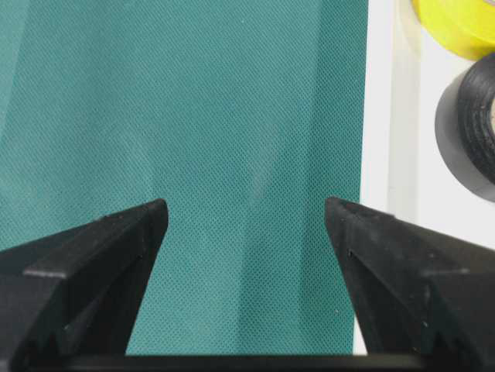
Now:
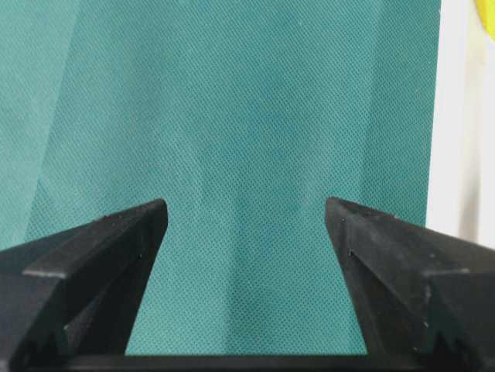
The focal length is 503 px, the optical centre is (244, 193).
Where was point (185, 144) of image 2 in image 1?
[135, 141]
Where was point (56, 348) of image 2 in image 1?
on the gripper
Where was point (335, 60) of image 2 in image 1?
[277, 55]
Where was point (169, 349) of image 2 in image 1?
hidden
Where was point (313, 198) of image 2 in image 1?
[261, 187]
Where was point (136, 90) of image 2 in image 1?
[85, 91]
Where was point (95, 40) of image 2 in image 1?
[44, 45]
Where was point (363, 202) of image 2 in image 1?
[309, 189]
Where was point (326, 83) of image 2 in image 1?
[269, 77]
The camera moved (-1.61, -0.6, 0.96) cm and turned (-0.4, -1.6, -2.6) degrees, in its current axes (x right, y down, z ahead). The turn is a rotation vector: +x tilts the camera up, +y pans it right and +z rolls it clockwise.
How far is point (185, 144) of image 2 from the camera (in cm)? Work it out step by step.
Match in image 1: (135, 141)
Lens distortion: small
Without the rotation = (135, 141) rotated by (0.4, 1.6, 2.6) degrees = (152, 133)
Parallax in x = 152 - 185 = -33 px
Pixels from centre = 152 - 244 = -92 px
Depth = (focal length × move right - pixels from centre × move ahead) / parallax = (503 × (-1.61) - (-92) × 0.96) / (-33) = (-809.83 - (-88.32)) / (-33) = -721.51 / (-33) = 21.9 cm
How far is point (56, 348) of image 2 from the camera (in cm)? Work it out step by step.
Match in image 1: it moves with the camera, so can't triangulate
Depth ≈ 9.3 cm
